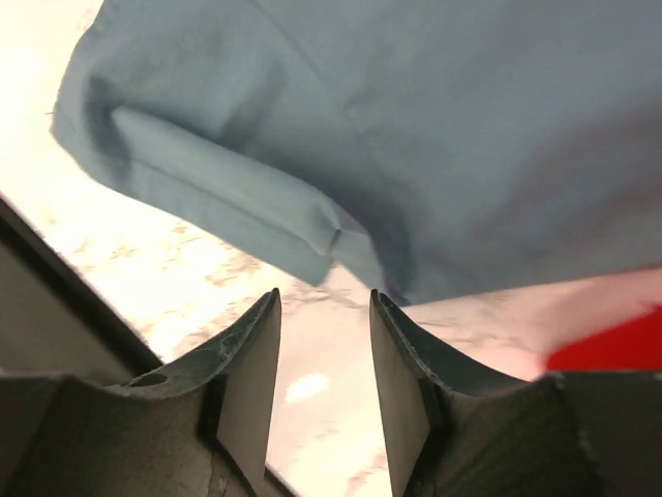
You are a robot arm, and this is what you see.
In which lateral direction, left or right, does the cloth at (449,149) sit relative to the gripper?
right
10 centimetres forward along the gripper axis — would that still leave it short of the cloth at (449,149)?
nope
